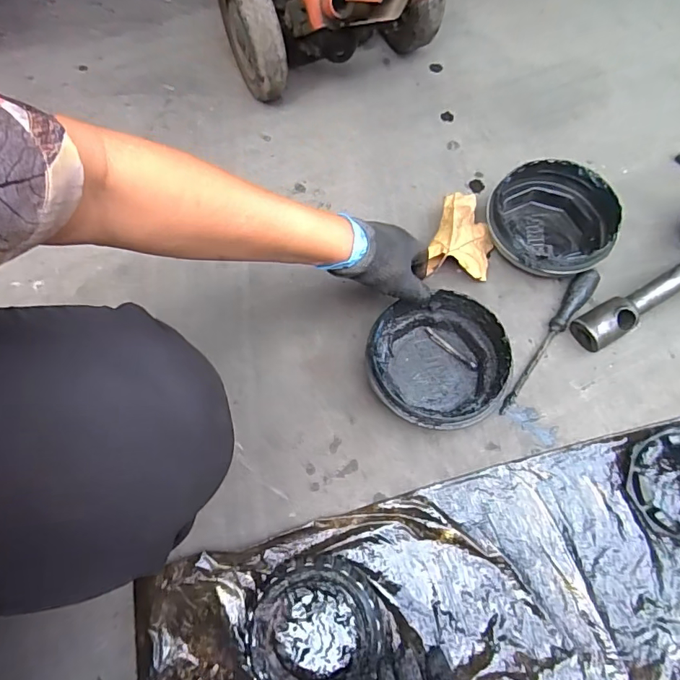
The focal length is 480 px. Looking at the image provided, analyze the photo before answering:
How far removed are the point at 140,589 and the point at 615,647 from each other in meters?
0.486

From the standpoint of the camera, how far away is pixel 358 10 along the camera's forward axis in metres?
0.543

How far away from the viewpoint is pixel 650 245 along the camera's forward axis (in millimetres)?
667

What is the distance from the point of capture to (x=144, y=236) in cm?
36.1

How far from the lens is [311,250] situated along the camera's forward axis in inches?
16.74

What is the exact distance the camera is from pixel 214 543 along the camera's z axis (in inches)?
20.33

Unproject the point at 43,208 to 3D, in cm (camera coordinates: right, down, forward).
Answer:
(-16.7, -7.4, 26.9)

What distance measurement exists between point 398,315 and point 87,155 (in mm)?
378

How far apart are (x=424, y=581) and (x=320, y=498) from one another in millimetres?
140

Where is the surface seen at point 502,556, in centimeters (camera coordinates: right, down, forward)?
(17.5, 23.5, 51.5)

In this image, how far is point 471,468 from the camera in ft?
1.813

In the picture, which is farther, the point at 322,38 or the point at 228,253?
the point at 322,38

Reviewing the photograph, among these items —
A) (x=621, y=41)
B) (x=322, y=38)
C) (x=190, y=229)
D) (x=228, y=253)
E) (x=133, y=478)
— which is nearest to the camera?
(x=133, y=478)

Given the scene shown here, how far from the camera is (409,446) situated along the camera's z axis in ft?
1.854

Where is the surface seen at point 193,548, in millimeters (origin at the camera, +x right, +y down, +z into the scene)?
(-158, 224, 513)

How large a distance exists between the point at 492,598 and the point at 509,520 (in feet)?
0.269

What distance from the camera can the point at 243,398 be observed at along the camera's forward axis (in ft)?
1.930

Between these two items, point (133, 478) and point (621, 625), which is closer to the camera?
point (133, 478)

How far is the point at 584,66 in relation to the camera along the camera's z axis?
0.794m

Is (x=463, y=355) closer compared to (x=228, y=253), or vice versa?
(x=228, y=253)

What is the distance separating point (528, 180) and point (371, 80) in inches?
12.92

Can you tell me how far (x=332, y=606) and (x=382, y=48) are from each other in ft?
2.753

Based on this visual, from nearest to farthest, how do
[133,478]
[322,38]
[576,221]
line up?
[133,478], [576,221], [322,38]
